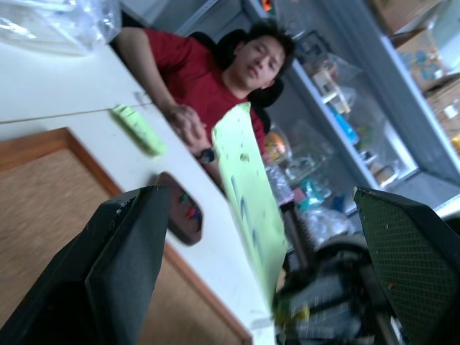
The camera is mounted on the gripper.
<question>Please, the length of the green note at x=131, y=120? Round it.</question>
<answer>4 inches</answer>
